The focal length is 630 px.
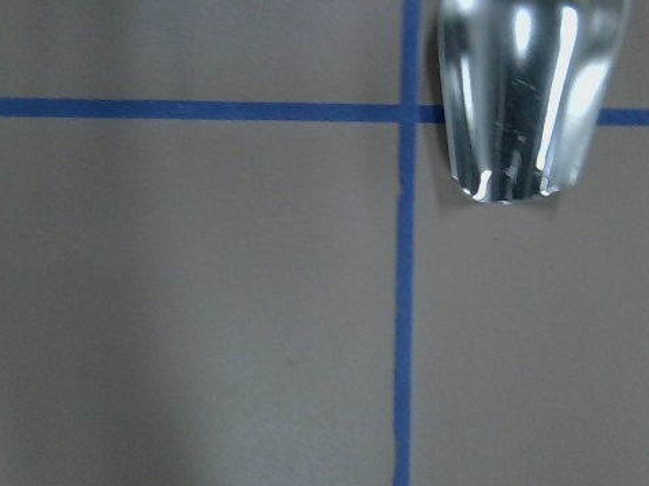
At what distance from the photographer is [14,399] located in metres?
0.331

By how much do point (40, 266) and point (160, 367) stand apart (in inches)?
3.23

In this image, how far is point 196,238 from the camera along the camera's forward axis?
33.7 cm

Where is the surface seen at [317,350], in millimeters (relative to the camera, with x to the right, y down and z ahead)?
(-4, 59, 350)

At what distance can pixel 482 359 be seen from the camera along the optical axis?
0.362m

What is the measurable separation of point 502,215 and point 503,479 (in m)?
0.153

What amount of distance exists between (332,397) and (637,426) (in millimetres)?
183

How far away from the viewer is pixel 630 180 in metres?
0.366

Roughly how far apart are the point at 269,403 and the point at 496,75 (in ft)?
0.694

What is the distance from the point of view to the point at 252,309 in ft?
1.127

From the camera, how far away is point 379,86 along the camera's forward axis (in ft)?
1.130

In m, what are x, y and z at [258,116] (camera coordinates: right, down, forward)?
(-0.035, -0.068, 0.337)

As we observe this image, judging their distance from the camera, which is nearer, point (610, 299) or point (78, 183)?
point (78, 183)

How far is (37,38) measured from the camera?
320mm

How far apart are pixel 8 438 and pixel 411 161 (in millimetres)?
261

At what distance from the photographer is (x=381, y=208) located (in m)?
0.349

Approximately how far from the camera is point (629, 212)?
1.205ft

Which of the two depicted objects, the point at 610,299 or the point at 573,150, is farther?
the point at 610,299

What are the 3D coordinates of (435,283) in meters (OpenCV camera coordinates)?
(0.062, 0.023, 0.355)

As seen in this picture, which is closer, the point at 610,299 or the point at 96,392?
the point at 96,392

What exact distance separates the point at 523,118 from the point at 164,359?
228 millimetres
